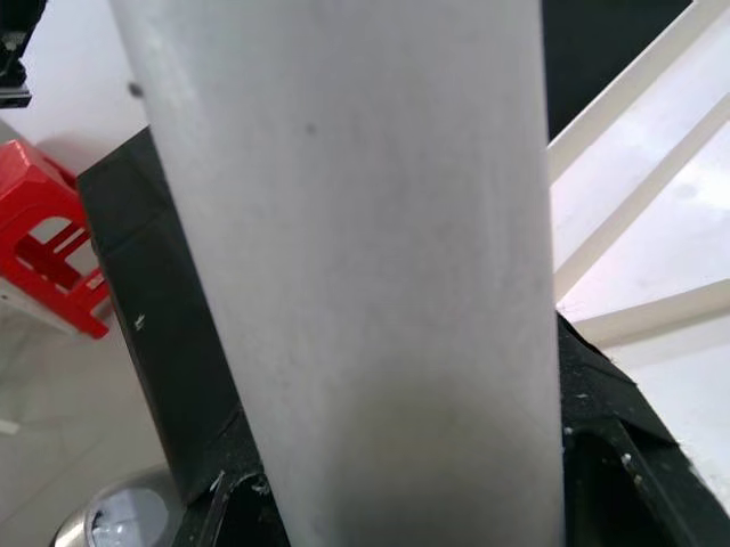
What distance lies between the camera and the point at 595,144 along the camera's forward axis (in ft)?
0.948

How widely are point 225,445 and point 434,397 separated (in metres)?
0.033

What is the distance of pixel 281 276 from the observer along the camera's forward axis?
0.169 ft

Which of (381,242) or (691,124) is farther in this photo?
(691,124)

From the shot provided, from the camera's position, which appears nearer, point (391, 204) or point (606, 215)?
point (391, 204)

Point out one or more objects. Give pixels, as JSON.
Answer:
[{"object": "red stool", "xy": [46, 250]}]

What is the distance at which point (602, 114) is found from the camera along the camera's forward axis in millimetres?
305

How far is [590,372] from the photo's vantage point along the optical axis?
0.068 meters

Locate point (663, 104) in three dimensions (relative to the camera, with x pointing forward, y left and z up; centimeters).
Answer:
(30.6, -19.7, 10.8)

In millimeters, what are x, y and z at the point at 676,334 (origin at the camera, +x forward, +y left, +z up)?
(223, -150, -32)

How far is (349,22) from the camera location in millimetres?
45

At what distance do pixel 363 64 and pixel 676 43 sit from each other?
0.399 metres

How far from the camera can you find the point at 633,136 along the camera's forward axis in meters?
0.292

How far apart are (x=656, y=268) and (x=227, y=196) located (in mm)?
252

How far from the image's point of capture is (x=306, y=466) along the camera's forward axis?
0.184 ft

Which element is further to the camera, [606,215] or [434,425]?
[606,215]

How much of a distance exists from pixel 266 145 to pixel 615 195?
0.270 metres

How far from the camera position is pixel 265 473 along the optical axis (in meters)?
0.061
